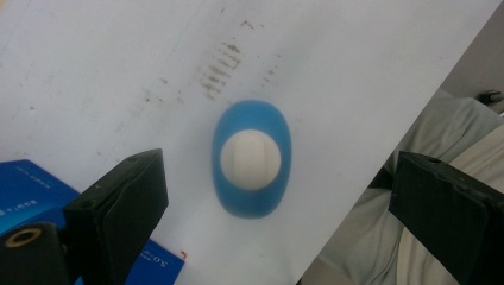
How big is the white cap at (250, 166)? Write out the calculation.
Physical size ≈ 3.2 cm
Endpoints: (250, 130), (250, 189)
Size in the image = 189 − 130 = 59 px
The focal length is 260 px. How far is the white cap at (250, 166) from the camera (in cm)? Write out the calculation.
Distance from the camera = focal length × physical size / size in the image = 260 × 3.2 / 59 = 14.1 cm
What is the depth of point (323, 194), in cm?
33.1
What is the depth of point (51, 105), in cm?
32.5
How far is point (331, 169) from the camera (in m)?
0.328
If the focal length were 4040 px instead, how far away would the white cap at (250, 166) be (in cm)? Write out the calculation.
Distance from the camera = focal length × physical size / size in the image = 4040 × 3.2 / 59 = 219.1 cm
